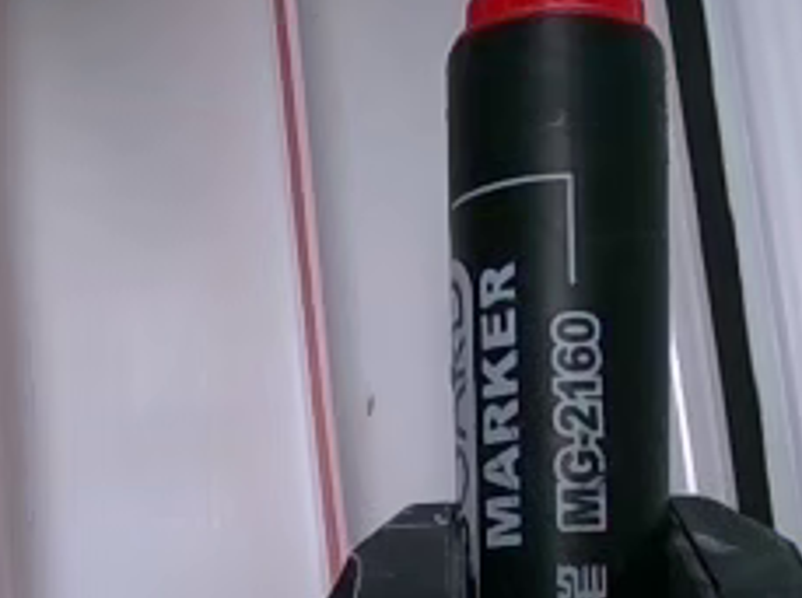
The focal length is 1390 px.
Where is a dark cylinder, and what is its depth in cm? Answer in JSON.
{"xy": [555, 61], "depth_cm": 10.8}
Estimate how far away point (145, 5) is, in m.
0.15
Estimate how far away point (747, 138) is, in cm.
14.3
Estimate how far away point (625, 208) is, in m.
0.11
